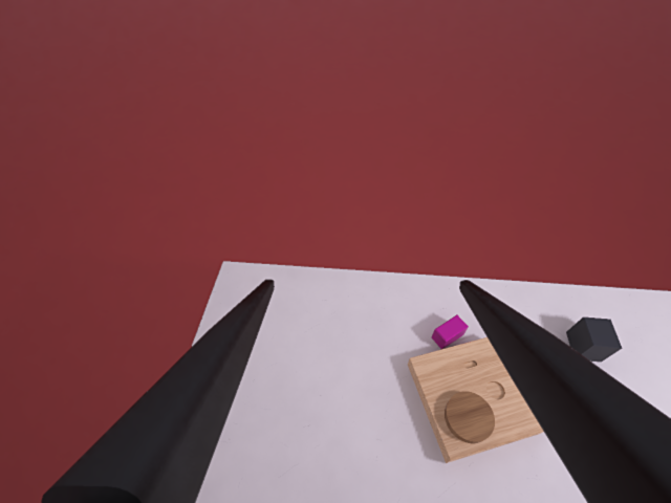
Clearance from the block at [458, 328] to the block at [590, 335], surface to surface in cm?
14 centimeters
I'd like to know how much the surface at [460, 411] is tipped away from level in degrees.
0°
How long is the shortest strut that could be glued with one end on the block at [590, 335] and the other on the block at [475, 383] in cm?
9 centimeters
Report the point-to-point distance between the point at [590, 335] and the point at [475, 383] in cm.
15 centimeters
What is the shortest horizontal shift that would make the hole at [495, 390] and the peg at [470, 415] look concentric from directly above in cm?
5 centimeters
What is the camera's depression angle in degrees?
52°
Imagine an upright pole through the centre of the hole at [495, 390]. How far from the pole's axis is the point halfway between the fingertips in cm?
17 centimeters
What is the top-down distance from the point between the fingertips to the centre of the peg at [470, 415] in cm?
13 centimeters
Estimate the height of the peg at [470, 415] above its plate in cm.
1 centimeter
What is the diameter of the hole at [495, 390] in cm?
2 centimeters
